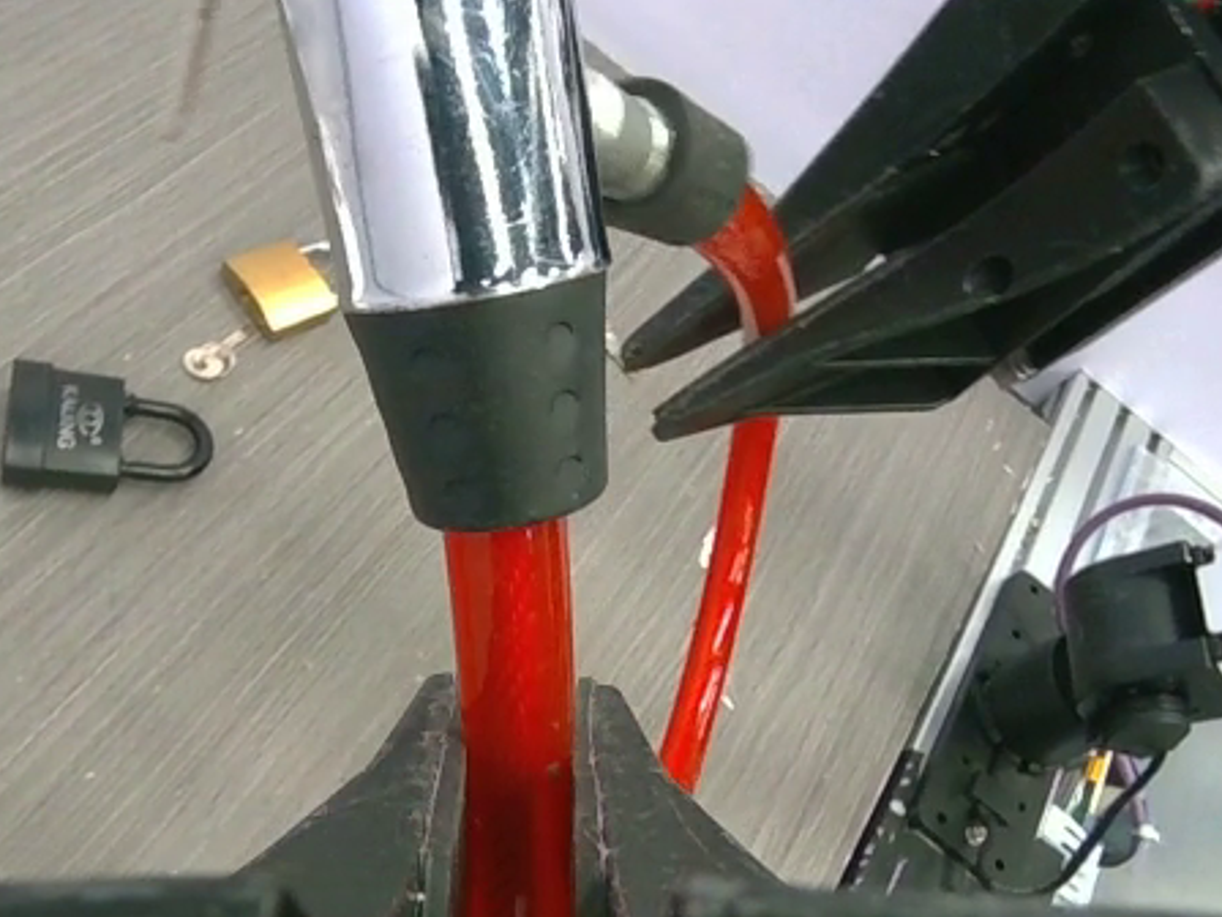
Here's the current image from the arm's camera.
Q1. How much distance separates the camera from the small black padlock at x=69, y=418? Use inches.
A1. 18.3 in

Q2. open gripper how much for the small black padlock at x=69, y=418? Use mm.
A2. 53 mm

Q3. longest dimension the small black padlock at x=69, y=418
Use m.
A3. 0.089 m

